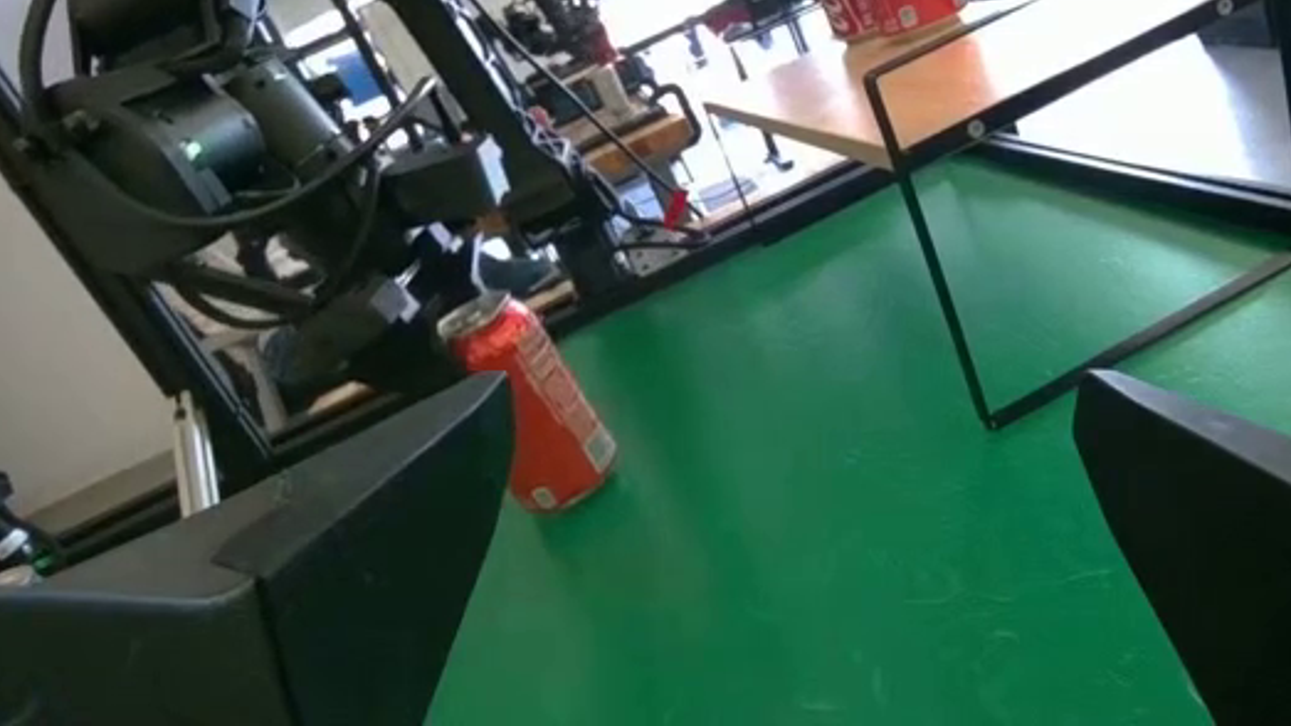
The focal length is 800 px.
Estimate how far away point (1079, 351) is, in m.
0.425
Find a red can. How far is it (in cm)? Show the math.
Position in the image: (492, 332)
Endpoints: (462, 306), (583, 498)
Apparent span = √((583 - 462)² + (498 - 306)²) = 227 px
True span ≈ 13.3 cm
Depth = focal length · true span / apparent span = 800 · 13.3 / 227 = 46.9 cm
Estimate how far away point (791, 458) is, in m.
0.442
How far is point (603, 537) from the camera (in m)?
0.443
